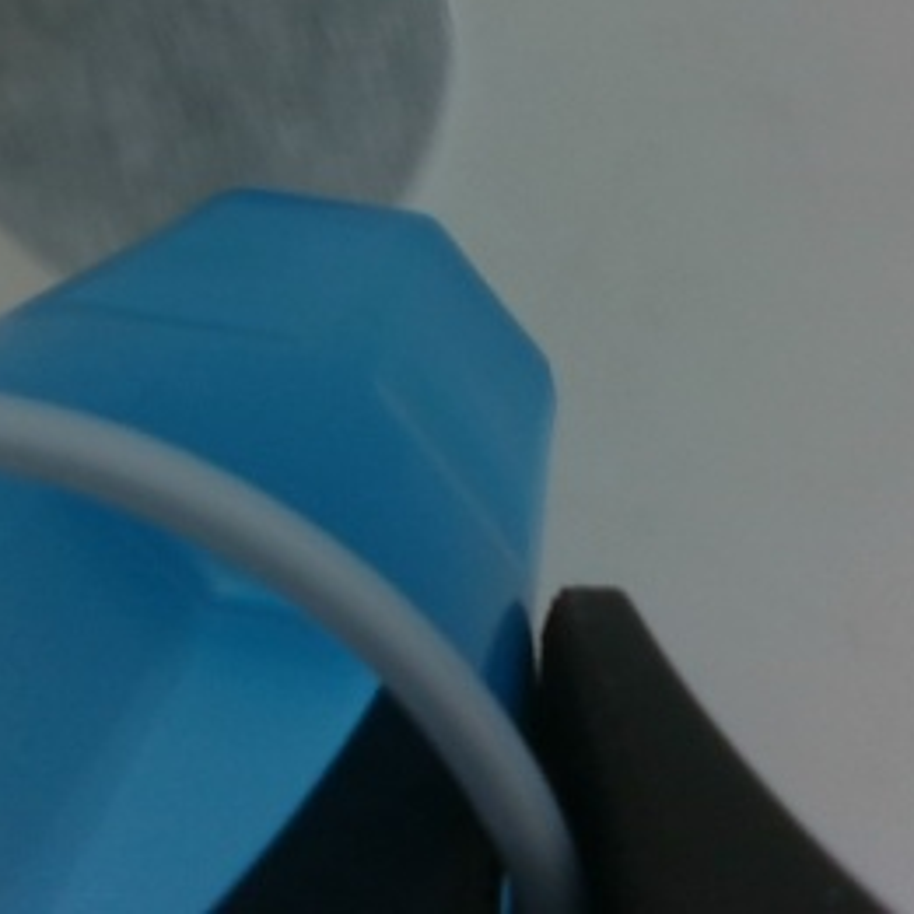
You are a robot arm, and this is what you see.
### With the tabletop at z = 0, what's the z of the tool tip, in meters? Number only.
0.146

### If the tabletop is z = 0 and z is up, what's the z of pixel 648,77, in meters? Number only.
0.000

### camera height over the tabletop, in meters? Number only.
0.262

